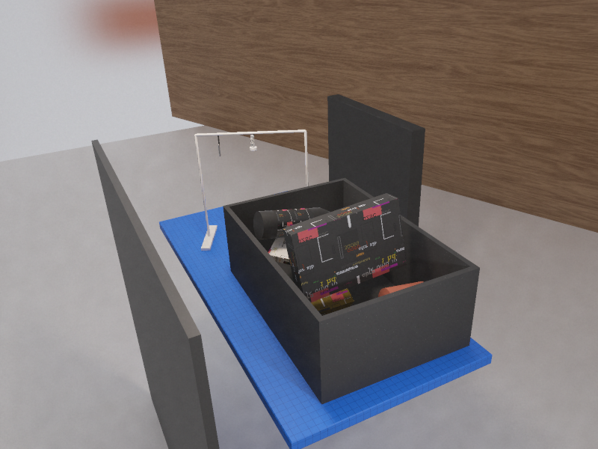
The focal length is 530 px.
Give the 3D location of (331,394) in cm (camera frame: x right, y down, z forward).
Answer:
(6.9, 36.2, 112.6)

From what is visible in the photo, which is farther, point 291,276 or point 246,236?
point 291,276

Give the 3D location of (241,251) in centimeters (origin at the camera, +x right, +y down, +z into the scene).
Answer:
(-15.8, 7.5, 144.4)

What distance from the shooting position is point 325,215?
4.162 feet

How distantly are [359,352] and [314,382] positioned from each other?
0.12 m

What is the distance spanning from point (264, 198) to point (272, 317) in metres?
0.39

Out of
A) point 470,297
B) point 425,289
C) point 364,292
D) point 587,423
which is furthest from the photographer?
point 587,423

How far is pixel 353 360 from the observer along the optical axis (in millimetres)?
1113

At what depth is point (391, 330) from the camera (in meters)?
1.12

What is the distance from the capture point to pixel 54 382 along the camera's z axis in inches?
93.34

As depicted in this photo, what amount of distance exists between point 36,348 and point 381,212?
2076 millimetres

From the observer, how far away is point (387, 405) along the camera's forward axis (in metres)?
1.13

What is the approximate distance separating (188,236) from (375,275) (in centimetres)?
76.4

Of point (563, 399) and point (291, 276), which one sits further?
point (563, 399)

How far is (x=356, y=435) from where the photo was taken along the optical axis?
204.4cm

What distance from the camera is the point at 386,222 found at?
129.0 centimetres

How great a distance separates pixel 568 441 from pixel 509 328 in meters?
0.66

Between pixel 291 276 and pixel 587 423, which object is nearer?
pixel 291 276

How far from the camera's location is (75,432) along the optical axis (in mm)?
2112

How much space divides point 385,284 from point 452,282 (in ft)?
1.22

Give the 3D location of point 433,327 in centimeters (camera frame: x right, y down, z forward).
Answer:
(30.0, 23.0, 118.2)

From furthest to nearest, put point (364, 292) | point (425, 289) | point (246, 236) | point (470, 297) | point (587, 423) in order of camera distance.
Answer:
point (587, 423), point (364, 292), point (246, 236), point (470, 297), point (425, 289)

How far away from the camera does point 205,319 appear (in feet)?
8.94
